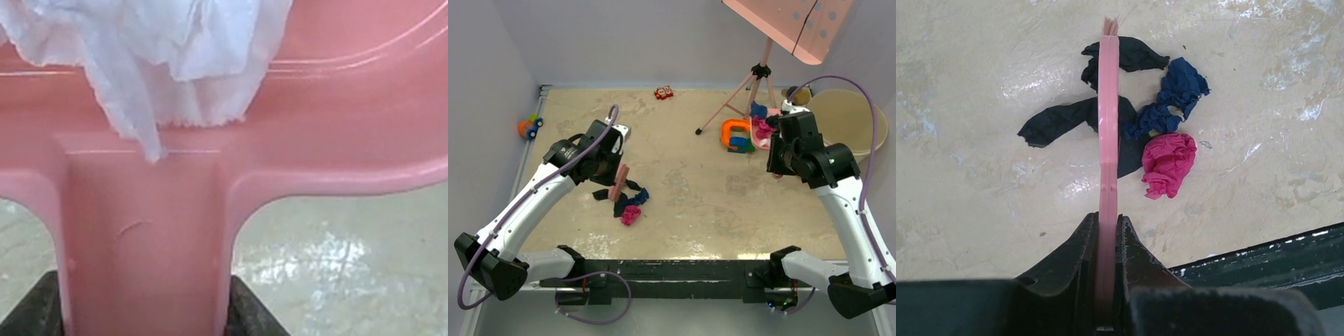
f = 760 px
Question: distance from camera to the pink dustpan near (142,277)? Roughly is fine.
Answer: Around 113 mm

Question: distance from camera to the surface at (424,277)? Roughly is fine.
Answer: Around 424 mm

Question: distance from camera to the surface at (77,43)? Roughly is fine.
Answer: Around 119 mm

Question: distance from camera to the surface at (65,65)? Roughly is fine.
Answer: Around 126 mm

Question: distance from camera to the surface at (154,226)? Roughly is fine.
Answer: Around 111 mm

Question: distance from camera to the surface at (56,145)? Roughly is fine.
Answer: Around 111 mm

Question: Give me the range from the camera to the surface at (109,160). Roughly is fine.
Answer: Around 110 mm

Question: What's the straight distance from the surface at (268,14) over to the pink dustpan near (142,277)? Roughly is fine.
Answer: Around 44 mm

